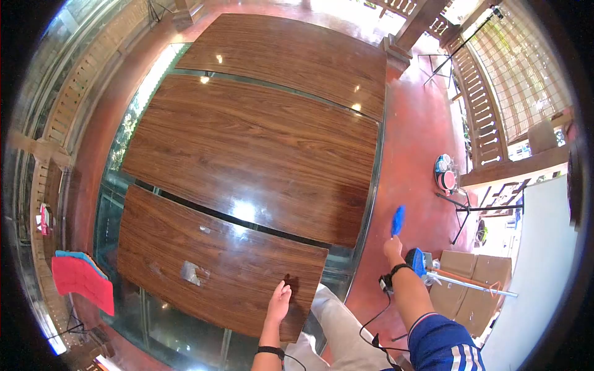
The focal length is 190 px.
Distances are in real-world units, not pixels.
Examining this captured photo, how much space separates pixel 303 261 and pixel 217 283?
0.356 metres

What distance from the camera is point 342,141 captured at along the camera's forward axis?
779 mm

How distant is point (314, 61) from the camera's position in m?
0.819

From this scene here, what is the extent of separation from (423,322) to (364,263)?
3.193 ft

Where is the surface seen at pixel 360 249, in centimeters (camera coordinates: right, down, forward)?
(44.2, 42.3, 112.3)

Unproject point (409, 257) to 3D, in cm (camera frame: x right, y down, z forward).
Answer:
(81.4, 51.2, 106.4)

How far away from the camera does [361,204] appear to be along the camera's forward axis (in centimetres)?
75.9

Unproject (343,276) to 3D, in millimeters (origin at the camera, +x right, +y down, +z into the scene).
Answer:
(325, 593, 1081)

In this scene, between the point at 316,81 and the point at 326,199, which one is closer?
the point at 326,199

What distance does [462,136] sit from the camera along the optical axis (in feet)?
4.220

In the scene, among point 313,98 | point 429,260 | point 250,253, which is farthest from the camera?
point 429,260

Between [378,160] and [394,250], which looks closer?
[394,250]

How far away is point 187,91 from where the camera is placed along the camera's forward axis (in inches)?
29.03

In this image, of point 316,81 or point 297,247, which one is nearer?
point 297,247

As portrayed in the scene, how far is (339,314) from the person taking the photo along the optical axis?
57.5cm

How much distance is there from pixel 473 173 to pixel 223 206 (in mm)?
1814

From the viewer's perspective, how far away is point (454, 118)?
1282 mm

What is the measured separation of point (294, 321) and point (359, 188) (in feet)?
2.110

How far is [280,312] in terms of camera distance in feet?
1.519

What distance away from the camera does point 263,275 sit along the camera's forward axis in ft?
2.204

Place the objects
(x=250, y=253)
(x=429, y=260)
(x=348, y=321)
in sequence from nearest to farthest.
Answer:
(x=348, y=321)
(x=250, y=253)
(x=429, y=260)

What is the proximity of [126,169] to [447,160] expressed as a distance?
2.121 metres

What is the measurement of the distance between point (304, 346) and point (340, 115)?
3.801 feet
